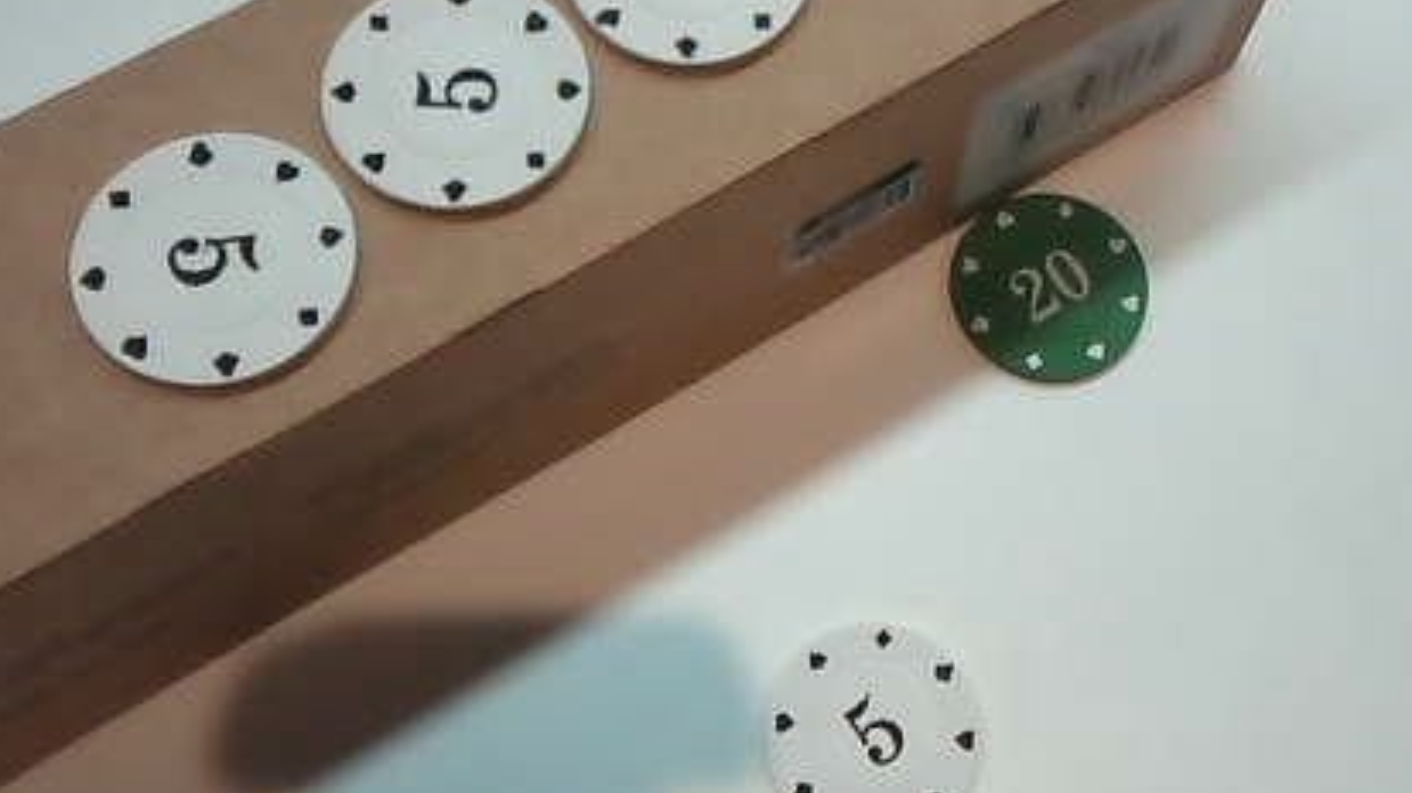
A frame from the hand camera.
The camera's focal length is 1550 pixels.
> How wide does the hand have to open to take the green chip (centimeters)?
~3.9 centimetres
